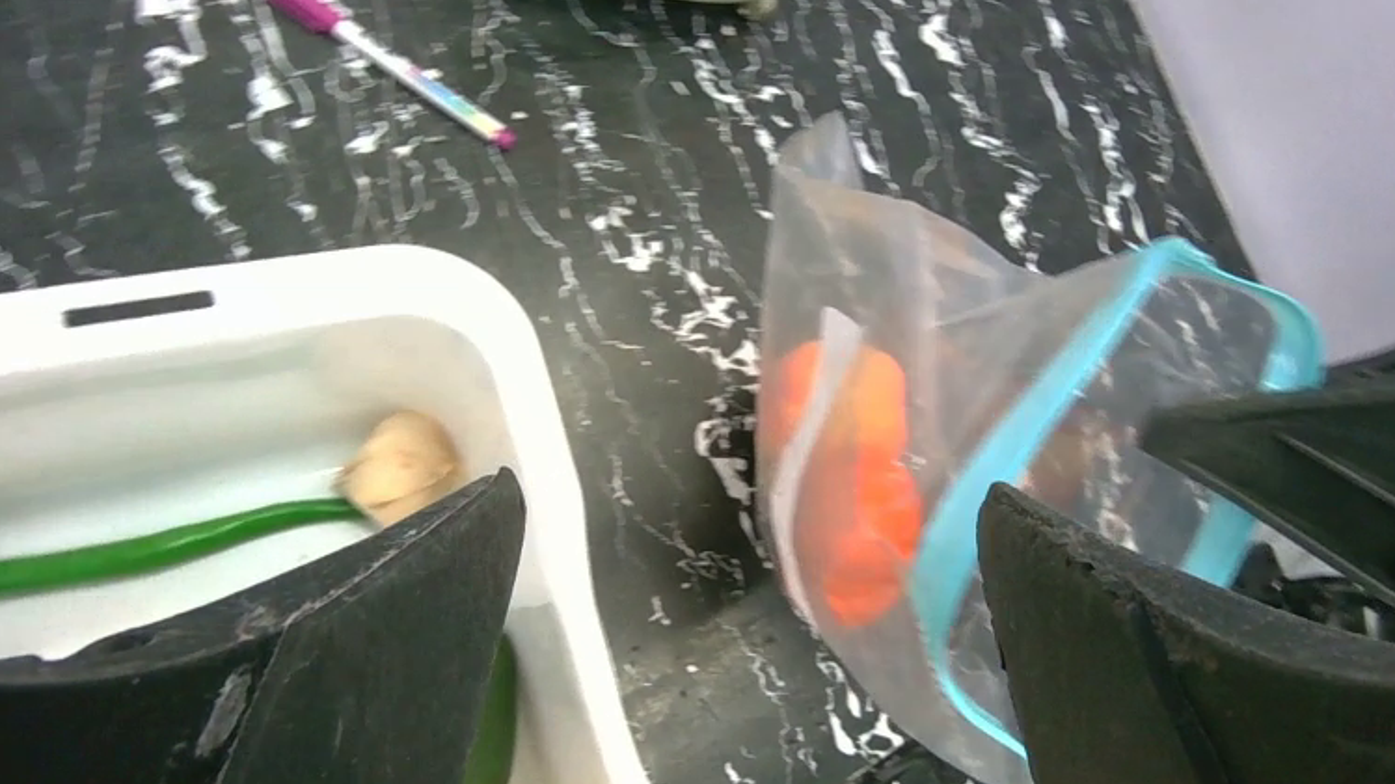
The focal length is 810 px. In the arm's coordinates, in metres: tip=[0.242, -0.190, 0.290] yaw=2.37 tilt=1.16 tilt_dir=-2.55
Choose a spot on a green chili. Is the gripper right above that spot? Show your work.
Green chili: pixel (148, 554)
Going straight down, the gripper lands at: (578, 537)
Error right in the picture ≈ -0.147 m
Error up in the picture ≈ -0.005 m
Picture right, in the arm's axes = (cos(yaw), sin(yaw)) = (cos(2.37), sin(2.37)) = (-0.717, 0.697)
Picture up, in the arm's axes = (-sin(yaw), cos(yaw)) = (-0.697, -0.717)
Move = error right * picture right + error up * picture up = -0.147 * (-0.717, 0.697) + (-0.005) * (-0.697, -0.717) = (0.109, -0.099) m
New position = tip + move = (0.242, -0.190) + (0.109, -0.099) = (0.351, -0.289) m
Length of the move = sqrt(0.109^2 + (-0.099)^2) = 0.147 m
Lined up (within 0.02 m)? 0.147 >= 0.02, so no
